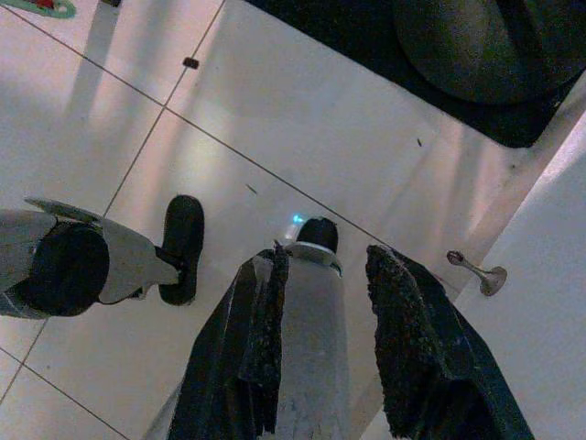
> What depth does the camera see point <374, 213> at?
0.638 m
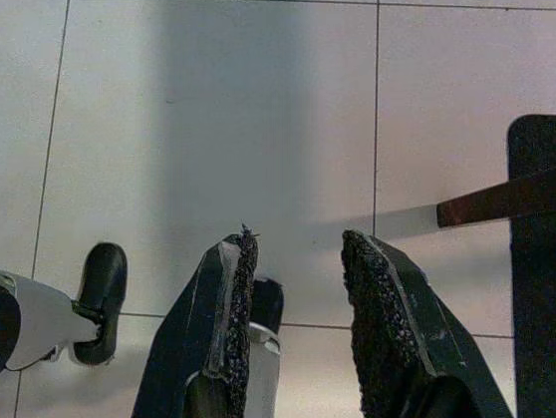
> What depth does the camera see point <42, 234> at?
0.665 m
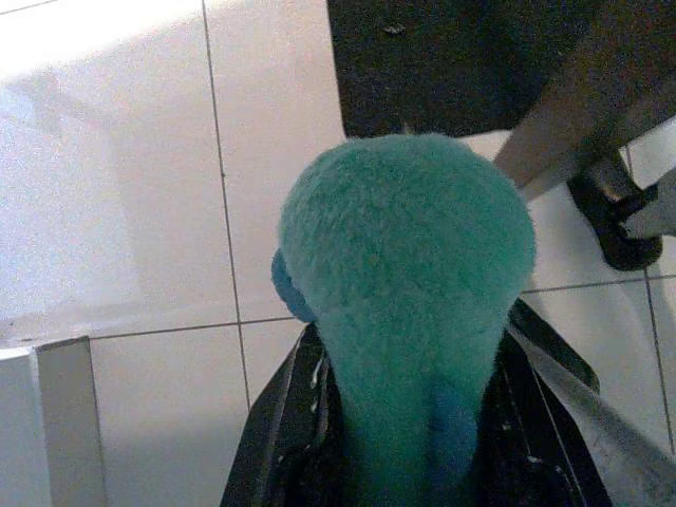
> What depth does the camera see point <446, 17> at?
0.586 m
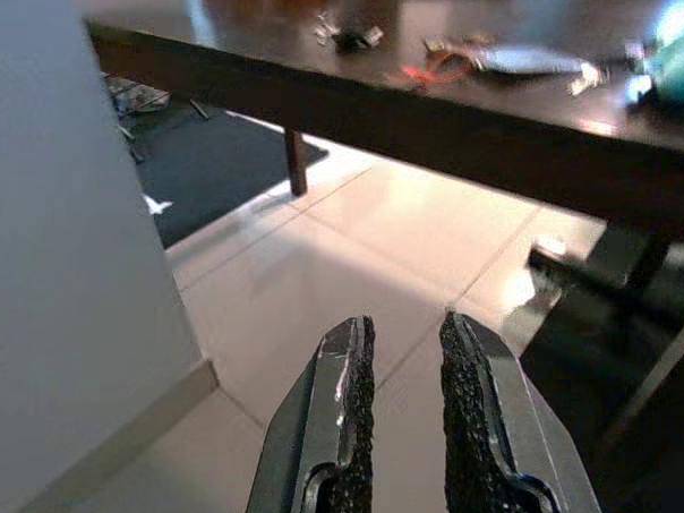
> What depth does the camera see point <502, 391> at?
0.079 m
